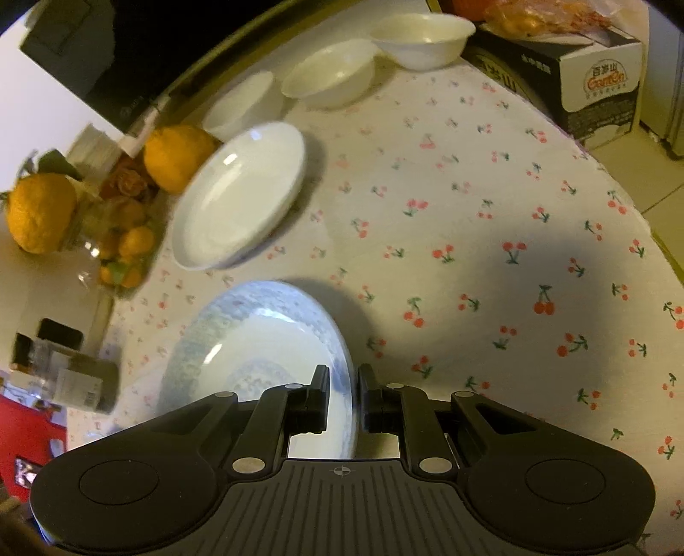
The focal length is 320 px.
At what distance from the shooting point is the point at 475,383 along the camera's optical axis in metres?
0.148

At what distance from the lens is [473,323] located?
0.525 feet

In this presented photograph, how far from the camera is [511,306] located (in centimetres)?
15.3

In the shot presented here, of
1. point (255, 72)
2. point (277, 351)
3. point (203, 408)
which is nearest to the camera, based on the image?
point (203, 408)

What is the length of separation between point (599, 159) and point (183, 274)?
0.713 m

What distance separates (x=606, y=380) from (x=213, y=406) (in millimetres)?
169

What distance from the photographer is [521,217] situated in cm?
16.5

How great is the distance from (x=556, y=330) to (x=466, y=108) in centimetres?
18.7

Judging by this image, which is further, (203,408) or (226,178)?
(226,178)

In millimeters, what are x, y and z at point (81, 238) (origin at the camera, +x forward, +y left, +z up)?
(276, 306, 67)

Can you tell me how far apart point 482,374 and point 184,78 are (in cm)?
41.6

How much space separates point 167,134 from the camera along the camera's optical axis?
0.992 feet

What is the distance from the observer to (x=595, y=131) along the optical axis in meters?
0.390

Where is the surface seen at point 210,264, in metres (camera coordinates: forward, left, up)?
(0.248, 0.110, 0.026)

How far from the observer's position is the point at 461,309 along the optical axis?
166mm

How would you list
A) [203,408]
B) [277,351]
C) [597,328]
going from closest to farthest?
[203,408]
[597,328]
[277,351]

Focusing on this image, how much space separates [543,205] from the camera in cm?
16.0

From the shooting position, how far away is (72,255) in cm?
28.3

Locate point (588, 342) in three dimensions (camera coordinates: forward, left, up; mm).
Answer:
(125, -124, -24)

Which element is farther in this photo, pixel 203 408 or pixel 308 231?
pixel 308 231

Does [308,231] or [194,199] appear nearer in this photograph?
[308,231]

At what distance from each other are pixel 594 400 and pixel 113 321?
0.500 m

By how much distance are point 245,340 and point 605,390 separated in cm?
20.9
